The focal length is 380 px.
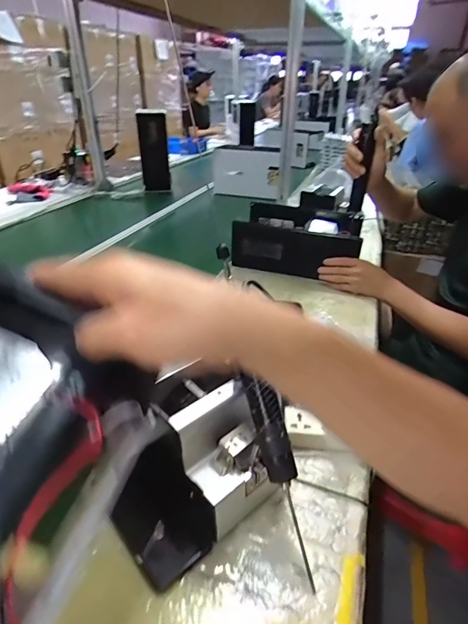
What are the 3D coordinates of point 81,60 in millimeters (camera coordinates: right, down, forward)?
(-583, -961, 1445)

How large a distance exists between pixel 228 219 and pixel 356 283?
3.178 feet

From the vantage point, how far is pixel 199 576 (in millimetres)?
409

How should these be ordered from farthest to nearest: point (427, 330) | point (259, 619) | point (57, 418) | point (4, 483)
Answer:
1. point (427, 330)
2. point (259, 619)
3. point (57, 418)
4. point (4, 483)

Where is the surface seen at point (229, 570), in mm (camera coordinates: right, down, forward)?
(-5, 283, 414)

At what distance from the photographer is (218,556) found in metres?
0.427

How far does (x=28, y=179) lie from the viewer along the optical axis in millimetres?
1728

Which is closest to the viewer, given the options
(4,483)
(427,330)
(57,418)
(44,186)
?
(4,483)

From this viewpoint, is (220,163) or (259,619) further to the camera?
(220,163)

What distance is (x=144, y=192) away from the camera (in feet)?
5.717

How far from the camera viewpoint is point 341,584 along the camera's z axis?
1.321ft

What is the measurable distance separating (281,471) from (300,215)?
2.792ft

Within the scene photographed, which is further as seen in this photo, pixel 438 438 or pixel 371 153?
pixel 371 153

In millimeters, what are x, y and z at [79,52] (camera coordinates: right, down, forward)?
(-591, -990, 1445)

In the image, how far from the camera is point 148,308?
0.678 feet

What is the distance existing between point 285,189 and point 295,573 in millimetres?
1359

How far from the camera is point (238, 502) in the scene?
1.574ft

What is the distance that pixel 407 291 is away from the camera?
2.877 feet

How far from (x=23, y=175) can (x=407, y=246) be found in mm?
1778

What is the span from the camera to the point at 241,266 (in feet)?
3.507

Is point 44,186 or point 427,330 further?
point 44,186

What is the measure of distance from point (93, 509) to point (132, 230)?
1.679 metres

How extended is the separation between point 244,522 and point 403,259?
158.1cm
